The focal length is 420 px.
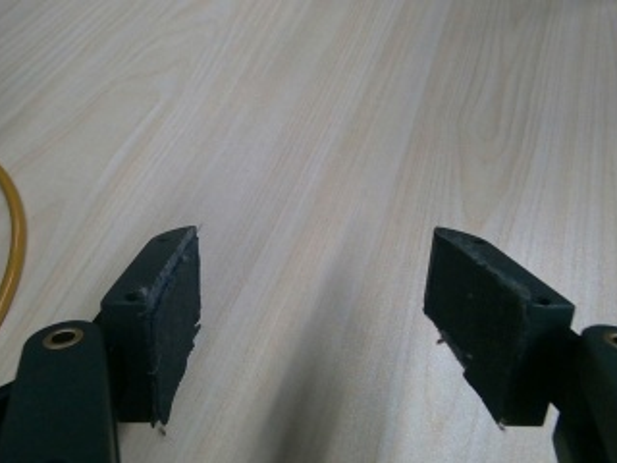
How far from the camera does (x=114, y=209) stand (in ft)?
0.570

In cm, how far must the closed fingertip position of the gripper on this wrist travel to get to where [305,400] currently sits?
5.7

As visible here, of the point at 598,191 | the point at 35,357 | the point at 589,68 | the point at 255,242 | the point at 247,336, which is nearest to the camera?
the point at 35,357

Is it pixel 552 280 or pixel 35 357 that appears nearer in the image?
pixel 35 357

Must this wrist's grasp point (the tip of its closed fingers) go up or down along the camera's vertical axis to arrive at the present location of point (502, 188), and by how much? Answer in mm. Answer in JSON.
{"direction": "up", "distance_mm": 27}

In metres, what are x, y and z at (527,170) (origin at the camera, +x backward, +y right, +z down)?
(-0.201, 0.101, -0.028)

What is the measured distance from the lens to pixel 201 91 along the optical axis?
0.213 metres

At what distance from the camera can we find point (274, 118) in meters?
0.207

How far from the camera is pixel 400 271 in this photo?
17.0 centimetres

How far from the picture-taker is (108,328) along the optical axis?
6.8cm

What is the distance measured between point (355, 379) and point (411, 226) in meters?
0.069

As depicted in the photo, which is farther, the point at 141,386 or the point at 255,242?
the point at 255,242

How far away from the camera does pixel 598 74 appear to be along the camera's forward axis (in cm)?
24.1

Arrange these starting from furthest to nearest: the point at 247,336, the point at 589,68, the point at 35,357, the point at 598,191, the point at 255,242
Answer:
the point at 589,68 > the point at 598,191 > the point at 255,242 > the point at 247,336 > the point at 35,357

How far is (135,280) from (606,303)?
0.176 meters

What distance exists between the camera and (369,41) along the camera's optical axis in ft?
0.798

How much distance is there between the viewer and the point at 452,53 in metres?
0.242

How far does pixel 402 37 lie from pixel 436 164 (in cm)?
9.5

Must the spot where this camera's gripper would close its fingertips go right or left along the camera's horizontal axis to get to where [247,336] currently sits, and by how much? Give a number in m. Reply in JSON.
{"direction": "left", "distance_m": 0.023}

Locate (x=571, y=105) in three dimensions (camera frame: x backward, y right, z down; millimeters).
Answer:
(-227, 136, -66)

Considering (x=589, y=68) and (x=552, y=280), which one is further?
(x=589, y=68)

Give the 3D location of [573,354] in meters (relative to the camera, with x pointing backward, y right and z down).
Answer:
(-0.072, 0.043, 0.020)

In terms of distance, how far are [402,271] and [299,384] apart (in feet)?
0.198

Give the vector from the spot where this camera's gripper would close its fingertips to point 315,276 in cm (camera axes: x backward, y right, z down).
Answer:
(-5.2, 0.1, 1.0)

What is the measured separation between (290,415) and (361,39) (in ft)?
0.670

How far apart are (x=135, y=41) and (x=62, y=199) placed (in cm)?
11.0

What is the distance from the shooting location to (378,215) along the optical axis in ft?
0.599
